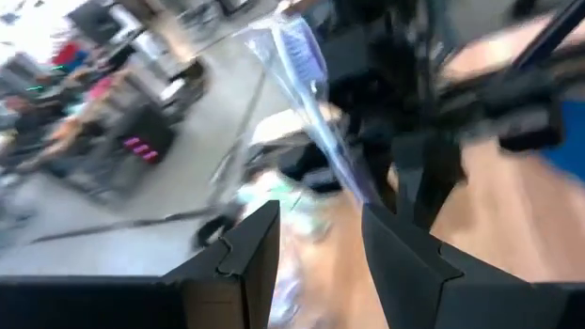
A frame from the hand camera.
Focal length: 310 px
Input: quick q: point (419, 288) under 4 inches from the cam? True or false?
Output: true
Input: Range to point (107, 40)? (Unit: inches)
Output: 146.9 inches
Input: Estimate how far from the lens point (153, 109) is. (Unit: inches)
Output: 143.8 inches
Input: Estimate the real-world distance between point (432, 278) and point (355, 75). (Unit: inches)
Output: 5.6 inches
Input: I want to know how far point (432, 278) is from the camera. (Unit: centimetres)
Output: 6.1 centimetres
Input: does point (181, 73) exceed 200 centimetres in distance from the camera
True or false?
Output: true
